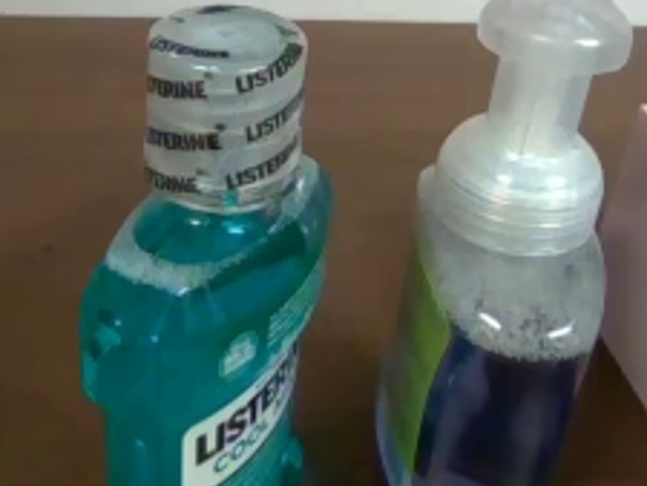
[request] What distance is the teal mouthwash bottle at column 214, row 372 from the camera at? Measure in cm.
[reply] Roughly 19.0 cm from the viewpoint.
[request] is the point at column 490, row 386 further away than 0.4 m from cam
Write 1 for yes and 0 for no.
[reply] 0
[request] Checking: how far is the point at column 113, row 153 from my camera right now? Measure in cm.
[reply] Approximately 46.3 cm.
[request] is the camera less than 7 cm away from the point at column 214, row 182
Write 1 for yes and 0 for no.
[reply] 0
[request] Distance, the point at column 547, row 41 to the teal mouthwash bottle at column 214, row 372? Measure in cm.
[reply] About 10.5 cm.
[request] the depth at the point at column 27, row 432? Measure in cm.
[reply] The point at column 27, row 432 sits about 31.5 cm away.
